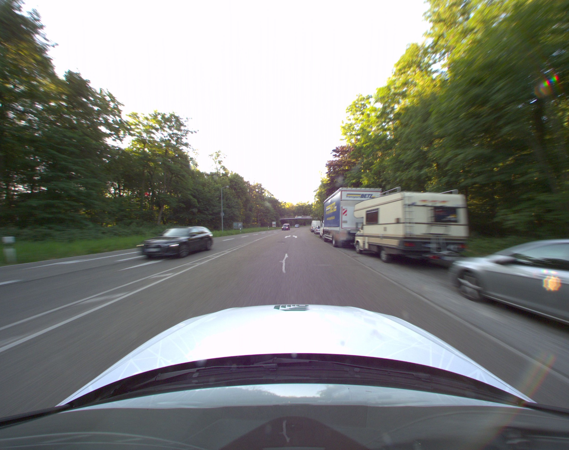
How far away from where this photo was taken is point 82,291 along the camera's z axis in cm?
486

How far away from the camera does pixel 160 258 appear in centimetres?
972

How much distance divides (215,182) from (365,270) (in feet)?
163

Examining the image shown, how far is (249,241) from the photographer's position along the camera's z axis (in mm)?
19567

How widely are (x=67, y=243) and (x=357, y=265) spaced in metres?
15.8

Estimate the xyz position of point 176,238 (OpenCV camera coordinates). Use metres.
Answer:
(-5.14, 0.69, 9.77)

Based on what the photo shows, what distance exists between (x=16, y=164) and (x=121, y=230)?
8538 mm

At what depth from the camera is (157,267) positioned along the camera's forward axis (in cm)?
759

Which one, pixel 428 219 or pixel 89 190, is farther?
pixel 89 190

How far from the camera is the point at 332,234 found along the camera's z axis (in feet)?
53.6

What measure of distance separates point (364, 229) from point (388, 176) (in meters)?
8.59

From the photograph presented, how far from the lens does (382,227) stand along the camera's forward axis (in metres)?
8.64

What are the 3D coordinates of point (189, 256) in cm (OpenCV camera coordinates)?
(-471, 156, 1012)

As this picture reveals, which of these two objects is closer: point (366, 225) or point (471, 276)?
point (471, 276)

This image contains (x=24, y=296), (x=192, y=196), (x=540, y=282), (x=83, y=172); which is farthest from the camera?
(x=192, y=196)

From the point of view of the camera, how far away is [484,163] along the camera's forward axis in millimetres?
8873

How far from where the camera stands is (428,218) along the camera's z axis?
7.29 meters

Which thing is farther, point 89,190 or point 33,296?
point 89,190

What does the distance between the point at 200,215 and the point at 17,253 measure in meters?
27.3

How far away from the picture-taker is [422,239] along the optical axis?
7337mm

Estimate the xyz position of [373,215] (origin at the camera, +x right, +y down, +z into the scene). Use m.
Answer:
(3.90, -0.39, 9.77)

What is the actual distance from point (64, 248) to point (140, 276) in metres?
8.10

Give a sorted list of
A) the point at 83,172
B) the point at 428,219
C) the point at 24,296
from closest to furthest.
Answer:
the point at 24,296, the point at 428,219, the point at 83,172
